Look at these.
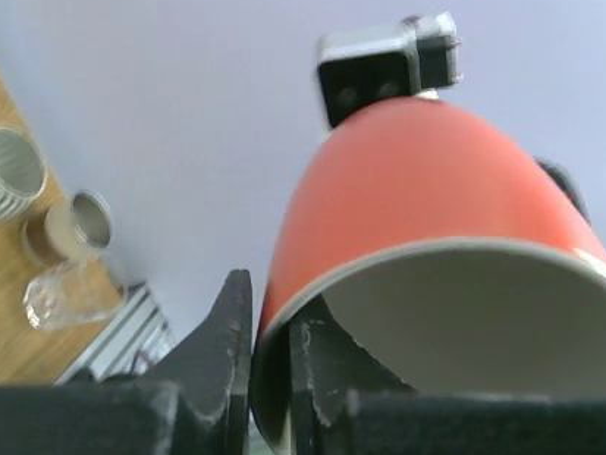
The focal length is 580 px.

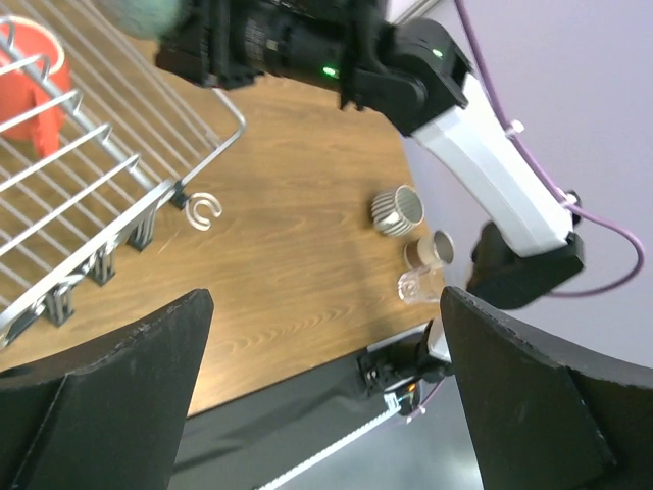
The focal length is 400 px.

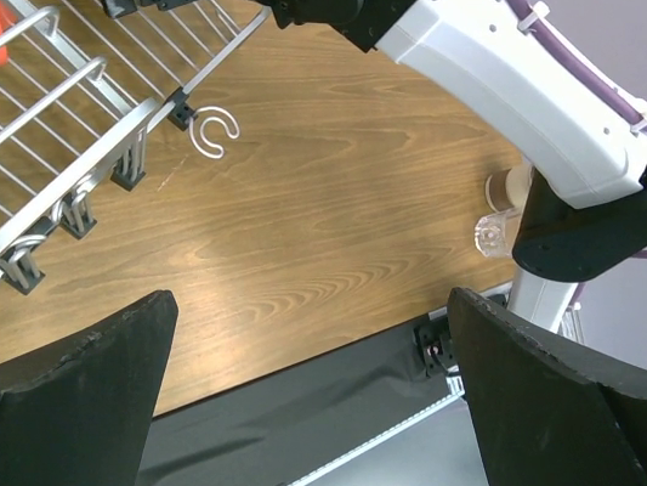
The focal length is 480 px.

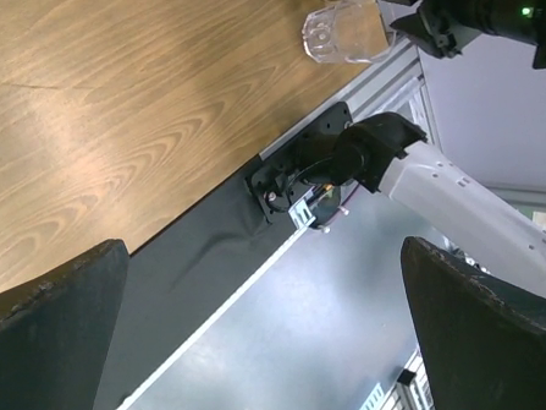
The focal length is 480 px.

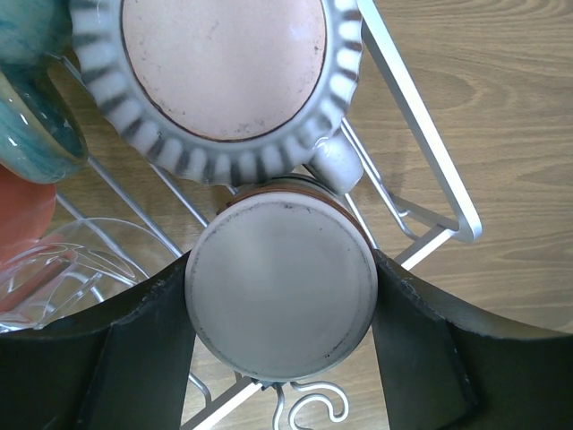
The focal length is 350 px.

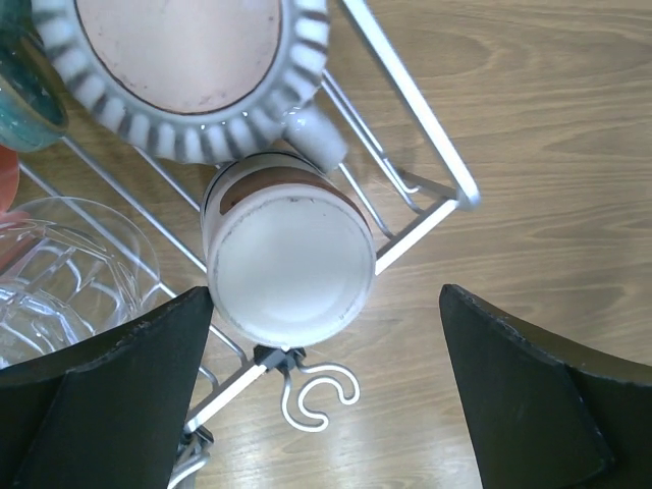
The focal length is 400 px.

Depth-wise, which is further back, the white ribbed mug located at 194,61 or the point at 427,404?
The point at 427,404.
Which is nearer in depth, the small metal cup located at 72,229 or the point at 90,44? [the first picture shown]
The small metal cup located at 72,229.
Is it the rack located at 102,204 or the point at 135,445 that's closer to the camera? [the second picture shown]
The point at 135,445.
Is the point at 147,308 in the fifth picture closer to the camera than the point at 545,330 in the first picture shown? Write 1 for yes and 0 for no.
1
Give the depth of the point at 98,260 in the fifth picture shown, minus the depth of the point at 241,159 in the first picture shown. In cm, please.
-59.0 centimeters.
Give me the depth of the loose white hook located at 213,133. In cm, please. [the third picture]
~51.0 centimeters.
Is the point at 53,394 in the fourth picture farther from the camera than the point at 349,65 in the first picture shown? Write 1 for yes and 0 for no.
0
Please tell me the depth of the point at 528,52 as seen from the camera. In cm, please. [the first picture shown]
~72.2 centimeters.
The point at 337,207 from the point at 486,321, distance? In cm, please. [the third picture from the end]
~58.8 centimeters.
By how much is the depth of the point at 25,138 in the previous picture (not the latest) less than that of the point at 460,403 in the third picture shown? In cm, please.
56.9 centimeters.
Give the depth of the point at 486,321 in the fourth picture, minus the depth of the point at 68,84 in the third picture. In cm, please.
-12.5 centimeters.
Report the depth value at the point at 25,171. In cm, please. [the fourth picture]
~40.0 centimeters.
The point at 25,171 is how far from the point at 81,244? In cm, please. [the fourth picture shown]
~8.3 centimeters.
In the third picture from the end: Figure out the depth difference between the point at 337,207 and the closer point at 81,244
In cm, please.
~23.7 centimeters.
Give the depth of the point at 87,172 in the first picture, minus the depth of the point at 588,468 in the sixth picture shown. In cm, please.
77.9 centimeters.
